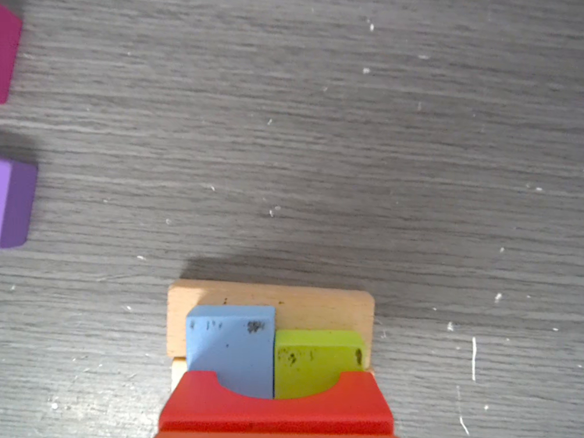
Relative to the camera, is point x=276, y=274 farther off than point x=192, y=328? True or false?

True

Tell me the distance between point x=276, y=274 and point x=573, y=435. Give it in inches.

5.4 in

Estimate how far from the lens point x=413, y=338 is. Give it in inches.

6.1 in

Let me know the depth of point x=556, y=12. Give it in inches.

6.0 in

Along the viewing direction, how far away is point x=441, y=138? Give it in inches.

6.0 in

